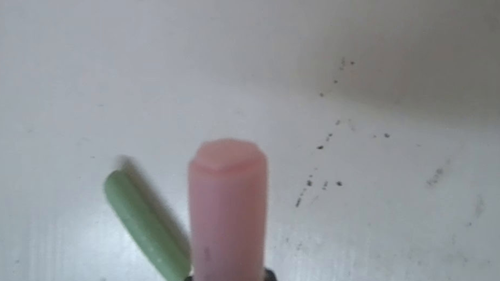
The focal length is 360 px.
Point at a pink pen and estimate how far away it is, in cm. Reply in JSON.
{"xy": [238, 254], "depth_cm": 6.1}
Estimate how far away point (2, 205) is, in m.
0.20
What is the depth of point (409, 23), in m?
0.14
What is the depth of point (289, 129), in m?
0.16
